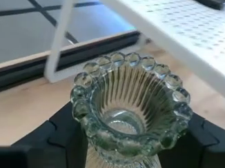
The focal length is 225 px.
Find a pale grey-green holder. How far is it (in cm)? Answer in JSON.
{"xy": [127, 107], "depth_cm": 9.8}
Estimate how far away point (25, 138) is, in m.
0.06
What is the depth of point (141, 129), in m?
0.10
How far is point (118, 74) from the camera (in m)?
0.09
